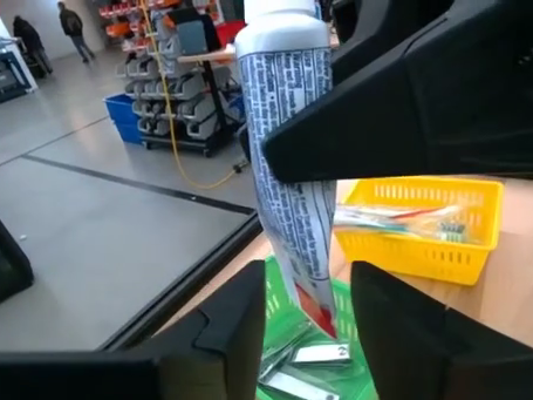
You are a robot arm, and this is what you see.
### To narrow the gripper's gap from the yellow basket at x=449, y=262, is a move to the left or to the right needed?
right

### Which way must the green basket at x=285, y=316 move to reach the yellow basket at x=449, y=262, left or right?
right

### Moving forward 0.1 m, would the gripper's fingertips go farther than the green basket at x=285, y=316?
no

